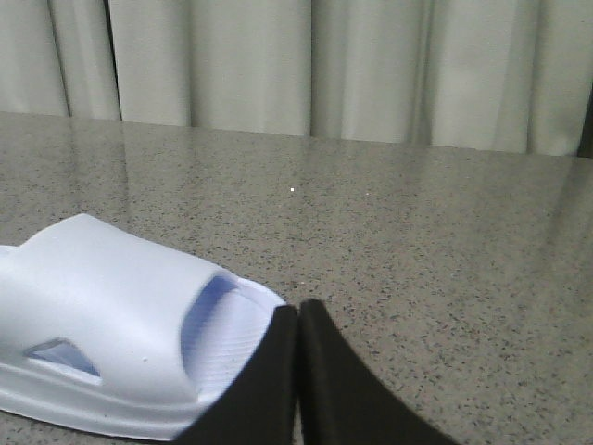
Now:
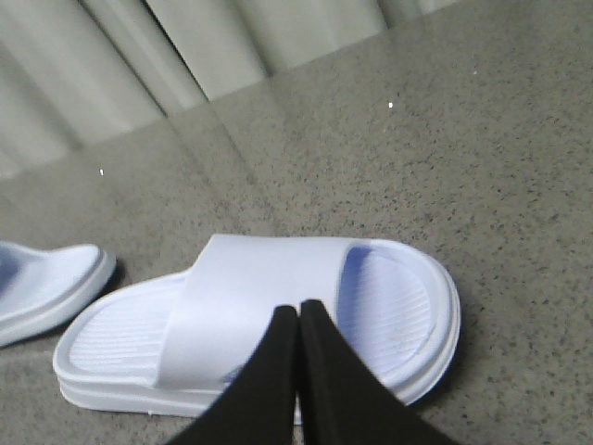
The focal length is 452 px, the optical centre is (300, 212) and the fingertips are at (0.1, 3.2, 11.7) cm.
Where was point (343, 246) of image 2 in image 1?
[209, 270]
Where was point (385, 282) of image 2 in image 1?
[238, 318]
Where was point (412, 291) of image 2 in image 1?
[261, 331]
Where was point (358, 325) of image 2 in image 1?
[196, 350]
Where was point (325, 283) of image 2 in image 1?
[179, 299]
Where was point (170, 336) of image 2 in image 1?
out of view
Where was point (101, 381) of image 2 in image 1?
out of view
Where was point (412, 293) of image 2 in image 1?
[261, 332]
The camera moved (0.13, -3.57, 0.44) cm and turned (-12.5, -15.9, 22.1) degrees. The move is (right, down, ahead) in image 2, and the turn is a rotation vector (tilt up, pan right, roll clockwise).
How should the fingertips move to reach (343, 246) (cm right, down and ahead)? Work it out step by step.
Match in image 1: (209, 270)
Lens distortion: small
Without the rotation = (209, 270) rotated by (12.5, 15.9, -22.1) degrees = (342, 178)
Shift in y = 178 - 246 = -68 px
Pixels from centre = 178 - 212 = -34 px
Depth = (focal length × move down - pixels from centre × move ahead) / shift = (452 × (-3.57) - (-34) × 0.44) / (-68) = (-1613.64 - (-14.96)) / (-68) = -1598.68 / (-68) = 23.5 cm
Right of the camera = (x - centre x) × depth / focal length = (343 - 300) × 23.5 / 452 = 2.2 cm
Down from the camera = (y - centre y) × depth / focal length = (246 - 212) × 23.5 / 452 = 1.8 cm
From the fingertips = (right, down, depth) - fingertips = (2.2, 1.8, 23.5) - (0.1, 3.2, 11.7) = (2.1, -1.4, 11.8) cm
Would the fingertips close on that exact spot? no
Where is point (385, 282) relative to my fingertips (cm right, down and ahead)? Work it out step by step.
Match in image 1: (238, 318)
Lens distortion: small
Without the rotation = (238, 318) rotated by (12.5, 15.9, -22.1) degrees = (387, 211)
Shift in y = 211 - 282 = -71 px
Pixels from centre = 211 - 212 = -1 px
Depth = (focal length × move down - pixels from centre × move ahead) / shift = (452 × (-3.57) - (-1) × 0.44) / (-71) = (-1613.64 - (-0.44)) / (-71) = -1613.2 / (-71) = 22.7 cm
Right of the camera = (x - centre x) × depth / focal length = (385 - 300) × 22.7 / 452 = 4.3 cm
Down from the camera = (y - centre y) × depth / focal length = (282 - 212) × 22.7 / 452 = 3.5 cm
From the fingertips = (right, down, depth) - fingertips = (4.3, 3.5, 22.7) - (0.1, 3.2, 11.7) = (4.2, 0.3, 11.0) cm
Would the fingertips close on that exact spot? no
